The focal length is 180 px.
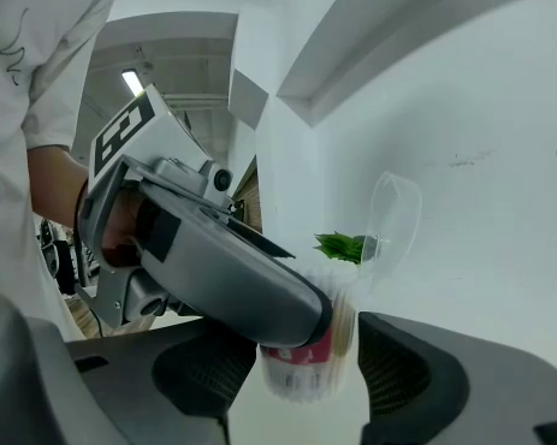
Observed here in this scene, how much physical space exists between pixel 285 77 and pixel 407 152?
552mm

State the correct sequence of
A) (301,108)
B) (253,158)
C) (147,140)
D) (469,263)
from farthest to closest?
(253,158) > (301,108) > (469,263) > (147,140)

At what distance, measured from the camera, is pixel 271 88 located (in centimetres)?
73.0

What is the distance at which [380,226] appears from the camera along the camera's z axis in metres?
0.430

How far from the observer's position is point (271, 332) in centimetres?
5.7

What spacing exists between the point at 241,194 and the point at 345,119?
11.282ft

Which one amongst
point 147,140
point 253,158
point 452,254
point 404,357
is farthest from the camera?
point 253,158

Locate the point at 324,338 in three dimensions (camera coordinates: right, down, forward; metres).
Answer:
(0.020, 0.054, 0.074)

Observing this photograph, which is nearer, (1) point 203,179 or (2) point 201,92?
(1) point 203,179

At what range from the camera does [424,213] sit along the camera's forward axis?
1.082ft

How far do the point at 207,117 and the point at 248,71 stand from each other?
3.361m

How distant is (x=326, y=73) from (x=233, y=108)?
0.646m

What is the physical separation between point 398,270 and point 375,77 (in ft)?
1.785

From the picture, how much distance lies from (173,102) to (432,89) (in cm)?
380.3

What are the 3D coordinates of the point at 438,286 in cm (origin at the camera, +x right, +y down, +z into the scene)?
(34.7, 14.3, 29.6)

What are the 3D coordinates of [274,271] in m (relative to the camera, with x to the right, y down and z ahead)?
(-0.001, 0.017, 0.061)

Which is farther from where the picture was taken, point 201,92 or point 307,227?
point 201,92

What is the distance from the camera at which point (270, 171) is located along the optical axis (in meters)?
0.814

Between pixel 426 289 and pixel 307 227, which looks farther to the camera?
pixel 307 227

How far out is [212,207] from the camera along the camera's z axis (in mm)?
138

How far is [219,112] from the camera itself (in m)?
3.298

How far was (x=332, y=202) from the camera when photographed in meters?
0.690

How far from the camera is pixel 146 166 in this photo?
9.0cm
